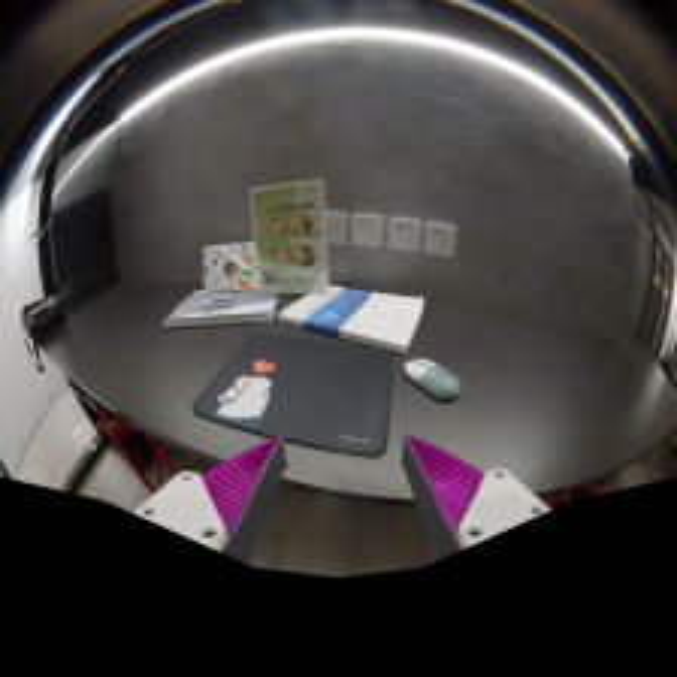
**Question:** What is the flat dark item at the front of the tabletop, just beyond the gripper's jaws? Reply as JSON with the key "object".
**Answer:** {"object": "mouse pad"}

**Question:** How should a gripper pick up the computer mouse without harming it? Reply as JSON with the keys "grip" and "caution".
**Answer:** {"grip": "close the jaws gently on its two long sides", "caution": "avoid squeezing hard or pressing the buttons"}

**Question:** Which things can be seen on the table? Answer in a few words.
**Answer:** Mouse, mouse pad, books or booklets, upright printed cards

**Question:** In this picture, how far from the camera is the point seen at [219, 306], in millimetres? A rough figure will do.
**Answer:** 655 mm.

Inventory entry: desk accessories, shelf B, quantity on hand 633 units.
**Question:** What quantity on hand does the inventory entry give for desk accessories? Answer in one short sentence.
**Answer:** The entry gives 633 units on hand.

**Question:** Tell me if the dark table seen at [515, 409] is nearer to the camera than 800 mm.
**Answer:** Yes.

